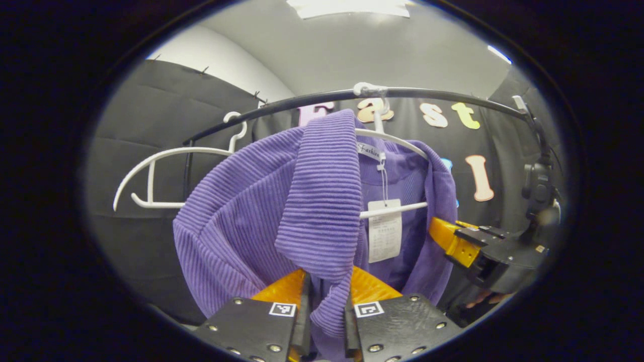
How far do you reckon the spot at pixel (200,199) is from the spot at pixel (273,253) (inches)?
Answer: 2.9
Give the pixel coordinates of the black rail.
Answer: (311,98)
Which is the closer of the two, the spot at pixel (270,162) or the spot at pixel (300,233)?
Answer: spot at pixel (300,233)
depth from camera for the purple ribbed garment at (241,211)
Measure in inches.
Answer: 4.1
